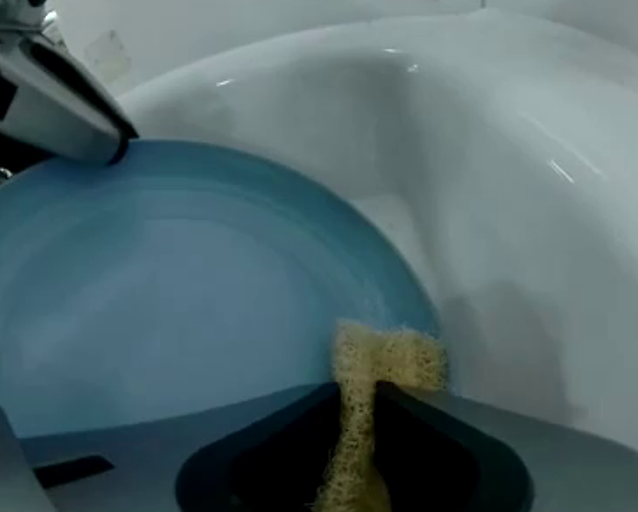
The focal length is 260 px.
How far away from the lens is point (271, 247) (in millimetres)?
150

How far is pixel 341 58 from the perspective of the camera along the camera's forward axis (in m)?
0.14

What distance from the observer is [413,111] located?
13.7 cm

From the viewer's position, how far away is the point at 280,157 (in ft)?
0.61

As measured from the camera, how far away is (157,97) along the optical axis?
0.622 ft

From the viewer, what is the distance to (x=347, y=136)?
6.77 inches

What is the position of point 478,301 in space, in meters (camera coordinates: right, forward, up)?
(0.068, 0.101, -0.020)

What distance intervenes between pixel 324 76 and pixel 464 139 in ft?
0.34

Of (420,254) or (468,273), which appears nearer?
(468,273)

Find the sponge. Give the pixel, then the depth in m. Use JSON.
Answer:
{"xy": [362, 440], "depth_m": 0.100}

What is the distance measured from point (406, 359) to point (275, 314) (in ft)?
0.23

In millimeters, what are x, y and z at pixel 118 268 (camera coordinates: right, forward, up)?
(-126, 150, -8)

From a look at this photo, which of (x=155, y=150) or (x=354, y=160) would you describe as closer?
(x=155, y=150)

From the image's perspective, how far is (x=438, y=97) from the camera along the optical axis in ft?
0.36

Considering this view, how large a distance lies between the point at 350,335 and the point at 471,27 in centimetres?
21.8

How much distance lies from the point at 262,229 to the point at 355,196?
0.260ft

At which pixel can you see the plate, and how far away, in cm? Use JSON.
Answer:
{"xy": [145, 278], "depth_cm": 15.0}

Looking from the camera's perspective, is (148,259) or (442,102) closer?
(442,102)

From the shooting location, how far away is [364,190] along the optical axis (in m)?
0.19
